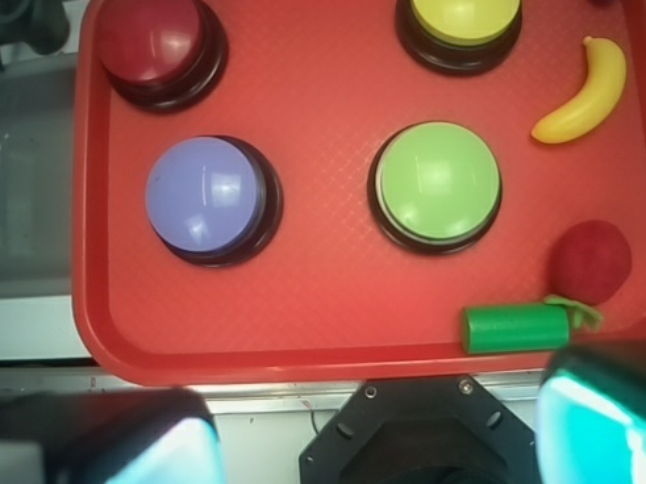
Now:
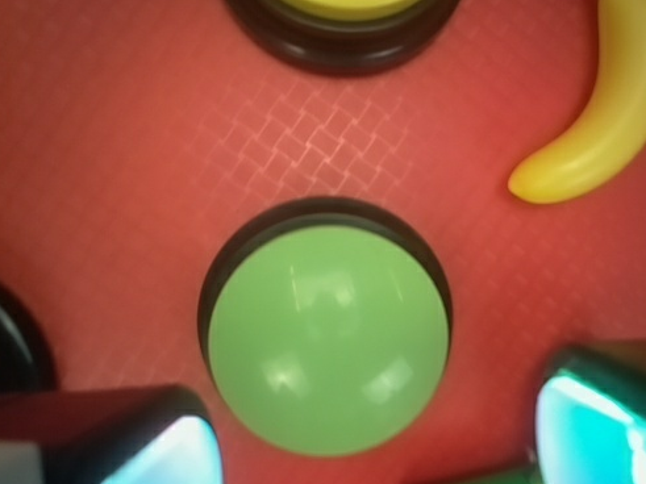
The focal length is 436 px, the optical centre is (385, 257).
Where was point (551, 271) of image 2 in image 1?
[562, 189]
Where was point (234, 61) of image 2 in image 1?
[400, 65]
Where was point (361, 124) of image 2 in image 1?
[460, 100]
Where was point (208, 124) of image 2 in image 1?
[384, 93]
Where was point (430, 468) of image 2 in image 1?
[482, 300]
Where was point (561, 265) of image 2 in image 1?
[568, 186]
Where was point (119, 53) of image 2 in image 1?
[346, 57]
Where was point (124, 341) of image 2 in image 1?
[322, 194]
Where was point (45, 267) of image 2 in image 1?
[289, 151]
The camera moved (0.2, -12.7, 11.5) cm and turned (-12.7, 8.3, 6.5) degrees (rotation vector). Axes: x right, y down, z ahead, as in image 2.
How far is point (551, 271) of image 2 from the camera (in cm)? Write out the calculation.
Same point in image 1: (562, 189)
Lens distortion: small
Without the rotation = (562, 189) rotated by (12.7, -8.3, -6.5) degrees = (487, 74)
Disparity in y = 74 - 271 = -197 px
Pixels from centre = 74 - 257 = -183 px
Depth = (focal length * move down - pixels from centre * move ahead) / disparity = (436 * (-12.7) - (-183) * 11.5) / (-197) = (-5537.2 - (-2104.5)) / (-197) = -3432.7 / (-197) = 17.4 cm
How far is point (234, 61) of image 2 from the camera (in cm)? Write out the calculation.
Same point in image 1: (400, 65)
Lens distortion: small
Without the rotation = (400, 65) rotated by (12.7, -8.3, -6.5) degrees = (303, -65)
Disparity in y = -65 - 61 = -126 px
Pixels from centre = -65 - 257 = -322 px
Depth = (focal length * move down - pixels from centre * move ahead) / disparity = (436 * (-12.7) - (-322) * 11.5) / (-126) = (-5537.2 - (-3703)) / (-126) = -1834.2 / (-126) = 14.6 cm
